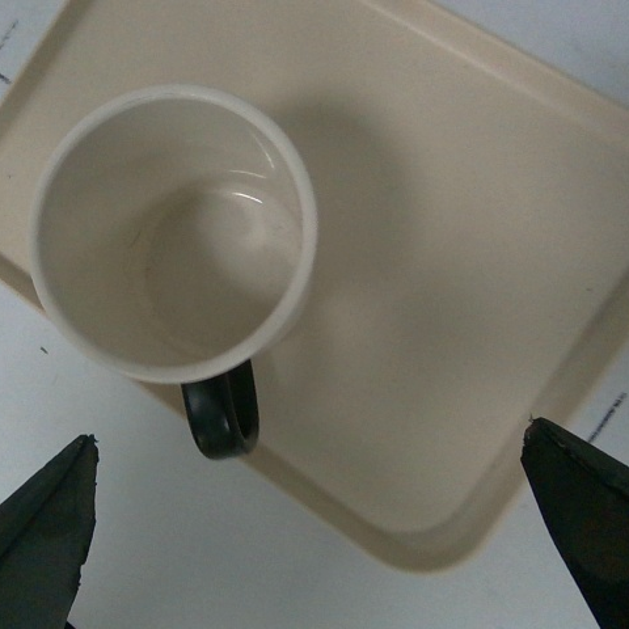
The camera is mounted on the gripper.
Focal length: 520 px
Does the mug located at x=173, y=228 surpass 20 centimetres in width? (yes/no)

no

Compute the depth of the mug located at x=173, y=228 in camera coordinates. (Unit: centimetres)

25.5 centimetres

